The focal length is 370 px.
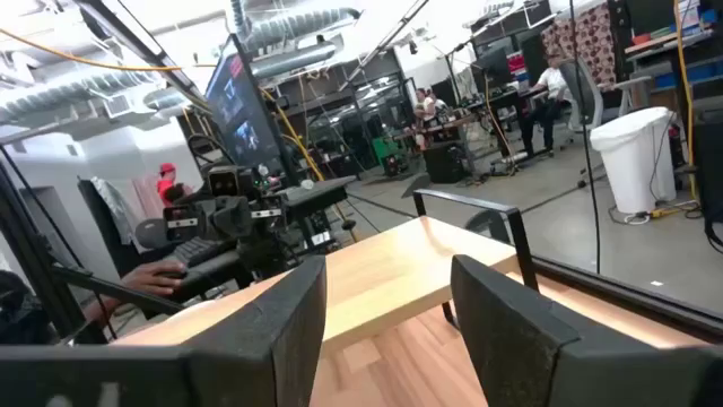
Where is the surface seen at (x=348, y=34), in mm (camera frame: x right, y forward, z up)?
(-141, 5130, 2398)

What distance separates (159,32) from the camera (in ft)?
12.440

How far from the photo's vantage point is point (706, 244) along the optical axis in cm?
200.3

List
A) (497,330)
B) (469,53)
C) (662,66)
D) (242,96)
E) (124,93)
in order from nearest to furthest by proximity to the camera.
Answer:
(497,330) → (242,96) → (662,66) → (124,93) → (469,53)

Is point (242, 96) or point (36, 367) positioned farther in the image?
point (242, 96)

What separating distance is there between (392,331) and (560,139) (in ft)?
17.488

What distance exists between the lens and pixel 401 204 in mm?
4404

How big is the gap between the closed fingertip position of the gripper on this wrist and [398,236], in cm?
32.5

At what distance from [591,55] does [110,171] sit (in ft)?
19.124

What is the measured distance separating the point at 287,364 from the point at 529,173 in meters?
4.908

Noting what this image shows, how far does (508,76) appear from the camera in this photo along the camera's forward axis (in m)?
4.773

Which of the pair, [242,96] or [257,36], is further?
[257,36]

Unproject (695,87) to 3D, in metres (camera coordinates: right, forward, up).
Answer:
(2.597, 2.800, 0.907)

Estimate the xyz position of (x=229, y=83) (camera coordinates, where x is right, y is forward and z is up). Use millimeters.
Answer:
(-439, 1247, 417)

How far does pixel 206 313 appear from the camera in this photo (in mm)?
390

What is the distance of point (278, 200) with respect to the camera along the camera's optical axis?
23.64 inches

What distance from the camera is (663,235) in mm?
2233

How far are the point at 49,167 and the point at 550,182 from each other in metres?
5.698

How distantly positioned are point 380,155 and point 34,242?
4.991m

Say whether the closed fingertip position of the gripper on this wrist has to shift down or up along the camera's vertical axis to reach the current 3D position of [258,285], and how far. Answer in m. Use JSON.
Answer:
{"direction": "down", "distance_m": 0.075}

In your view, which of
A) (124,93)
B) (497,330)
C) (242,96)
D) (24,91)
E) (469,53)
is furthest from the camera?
(469,53)

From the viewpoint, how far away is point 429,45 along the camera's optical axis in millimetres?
5216

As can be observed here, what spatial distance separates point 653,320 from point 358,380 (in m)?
0.319

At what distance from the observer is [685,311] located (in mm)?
340

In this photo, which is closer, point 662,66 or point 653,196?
point 653,196

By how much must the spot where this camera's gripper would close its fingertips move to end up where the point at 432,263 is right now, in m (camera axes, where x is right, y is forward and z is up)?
(0.054, 0.215, -0.033)

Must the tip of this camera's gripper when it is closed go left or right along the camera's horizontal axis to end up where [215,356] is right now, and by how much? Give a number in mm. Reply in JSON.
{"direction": "left", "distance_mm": 26}
